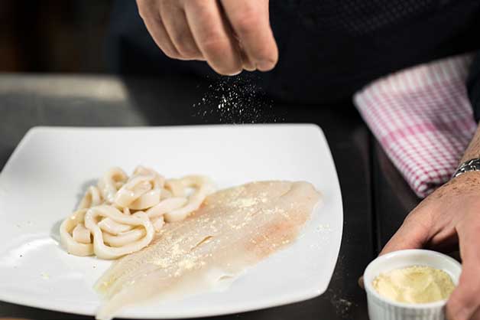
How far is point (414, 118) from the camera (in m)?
1.176
